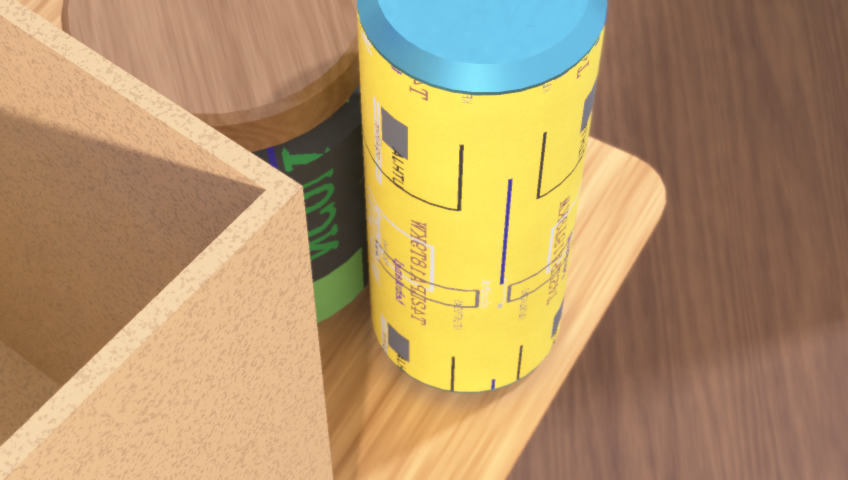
> When you look at this photo, can you tell me which of the two, the can at (473, 178) or point (776, 231), is positioned farther away from the camera that took it?
point (776, 231)
> When you look at this photo, can you tell me which of the two, point (11, 453) or point (300, 442), is positioned farther away from the camera that took it?
point (300, 442)
> When you look at this photo, can you tell me which of the two, point (368, 316) or point (199, 20), is positioned farther away from the camera that took it?
point (368, 316)
> When you look at this photo, can you tell me which of the two, point (6, 286) or point (578, 95), is positioned farther away from the camera that took it?
point (6, 286)
> How far does point (368, 316) sit from the can at (473, 178)? Give it in cm. Number only.
10.8
> Please give distance of point (6, 286) from point (578, 95). Give it in cm. Number only.
15.4
> Tell me how far it is between point (300, 442) and point (199, 20). Give it in cm. Number only.
11.2
> Please give distance of point (776, 231) from point (11, 453). Give it in cm. Number only.
120.0
